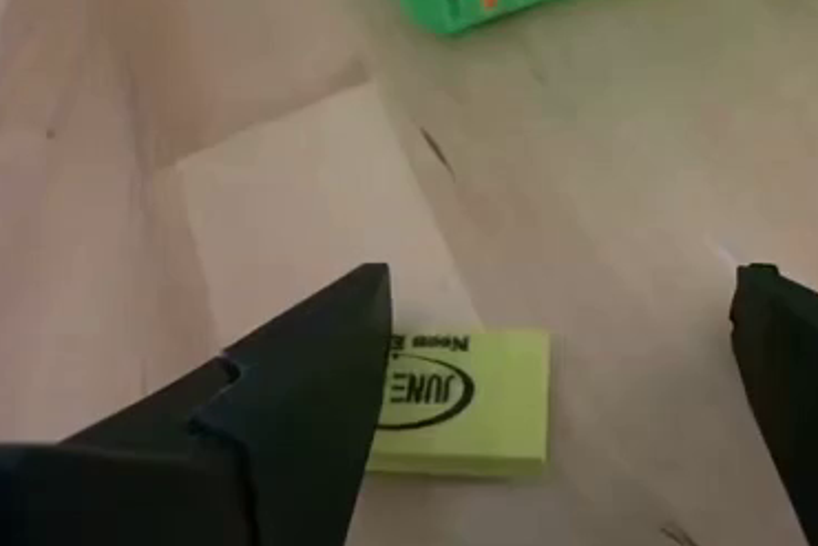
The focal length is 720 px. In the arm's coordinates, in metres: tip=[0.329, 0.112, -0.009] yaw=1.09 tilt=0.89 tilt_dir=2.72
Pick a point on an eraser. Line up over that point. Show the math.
Eraser: at (458, 401)
Spot straight below the gripper: (575, 311)
Offset right in the image: about -0.018 m
Offset up in the image: about -0.015 m
Image right, in the arm's axes = (cos(yaw), sin(yaw)) = (cos(1.09), sin(1.09)) = (0.462, 0.887)
Image up, in the arm's axes = (-sin(yaw), cos(yaw)) = (-0.887, 0.462)
Move = offset right * image right + offset up * image up = -0.018 * (0.462, 0.887) + (-0.015) * (-0.887, 0.462) = (0.005, -0.023) m
New position = tip + move = (0.329, 0.112) + (0.005, -0.023) = (0.334, 0.089) m
Length of the move = sqrt(0.005^2 + (-0.023)^2) = 0.024 m
Lined up already (within 0.02 m)? 0.024 >= 0.02, so no
